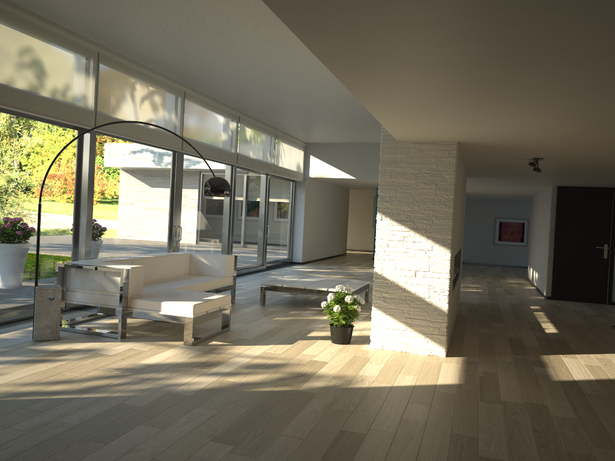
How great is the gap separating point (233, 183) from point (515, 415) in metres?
7.07

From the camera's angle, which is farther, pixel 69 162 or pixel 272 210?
pixel 272 210

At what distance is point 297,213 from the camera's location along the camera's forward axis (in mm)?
13409

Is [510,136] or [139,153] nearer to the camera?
[510,136]

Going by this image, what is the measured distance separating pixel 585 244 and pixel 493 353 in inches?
196

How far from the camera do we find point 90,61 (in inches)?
235

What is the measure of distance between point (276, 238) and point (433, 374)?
333 inches

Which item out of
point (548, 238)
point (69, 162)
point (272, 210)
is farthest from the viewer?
point (272, 210)

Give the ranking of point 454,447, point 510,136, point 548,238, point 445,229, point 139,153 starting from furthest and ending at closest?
point 548,238 → point 139,153 → point 445,229 → point 510,136 → point 454,447

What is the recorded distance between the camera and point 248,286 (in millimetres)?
8925

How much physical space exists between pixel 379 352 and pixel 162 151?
14.4 ft

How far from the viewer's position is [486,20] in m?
1.94

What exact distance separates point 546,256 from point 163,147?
6.69m

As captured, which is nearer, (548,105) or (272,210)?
(548,105)

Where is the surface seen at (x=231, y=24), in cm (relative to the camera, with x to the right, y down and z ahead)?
(-74, -195, 521)

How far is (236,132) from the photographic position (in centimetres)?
962

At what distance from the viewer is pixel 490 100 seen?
10.4 feet

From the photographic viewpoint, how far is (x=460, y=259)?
7889 millimetres

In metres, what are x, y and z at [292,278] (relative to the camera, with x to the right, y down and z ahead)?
(-0.22, 0.79, 7.74)

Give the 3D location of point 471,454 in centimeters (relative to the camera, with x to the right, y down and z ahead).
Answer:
(87, 122, 281)

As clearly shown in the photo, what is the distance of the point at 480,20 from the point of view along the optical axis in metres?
1.94

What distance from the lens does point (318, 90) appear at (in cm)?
776

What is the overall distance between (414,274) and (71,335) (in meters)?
3.22
